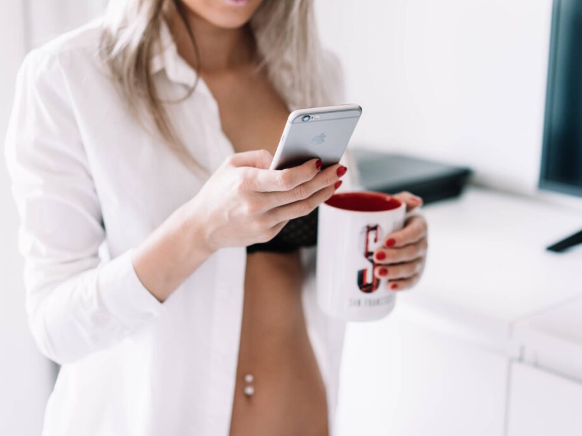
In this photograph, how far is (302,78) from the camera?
95cm

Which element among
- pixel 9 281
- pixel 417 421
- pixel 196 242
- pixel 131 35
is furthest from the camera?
pixel 9 281

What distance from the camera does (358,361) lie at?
3.57 feet

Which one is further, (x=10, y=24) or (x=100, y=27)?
(x=10, y=24)

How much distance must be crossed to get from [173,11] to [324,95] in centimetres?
25

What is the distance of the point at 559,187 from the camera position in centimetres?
112

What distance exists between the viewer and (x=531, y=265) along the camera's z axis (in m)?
1.06

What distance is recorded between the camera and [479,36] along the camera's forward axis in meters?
1.37

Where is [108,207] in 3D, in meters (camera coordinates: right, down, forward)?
(-0.20, -0.01, 0.77)

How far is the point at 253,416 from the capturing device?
0.81m

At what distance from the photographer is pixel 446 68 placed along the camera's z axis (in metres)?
1.45

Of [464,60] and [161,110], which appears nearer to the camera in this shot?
[161,110]

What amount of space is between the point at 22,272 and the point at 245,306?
0.57 meters

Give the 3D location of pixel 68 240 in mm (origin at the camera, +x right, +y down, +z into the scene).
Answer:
(-234, 24, 741)

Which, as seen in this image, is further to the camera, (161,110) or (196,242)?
(161,110)

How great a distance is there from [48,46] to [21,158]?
129mm

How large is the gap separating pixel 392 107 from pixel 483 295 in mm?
736

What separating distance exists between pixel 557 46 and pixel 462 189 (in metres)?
0.41

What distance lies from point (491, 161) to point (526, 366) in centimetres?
66

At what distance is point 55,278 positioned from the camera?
742 millimetres

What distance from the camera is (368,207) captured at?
80cm

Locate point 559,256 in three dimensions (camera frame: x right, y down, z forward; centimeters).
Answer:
(42, 6, 109)

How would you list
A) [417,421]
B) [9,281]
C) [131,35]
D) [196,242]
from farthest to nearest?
1. [9,281]
2. [417,421]
3. [131,35]
4. [196,242]
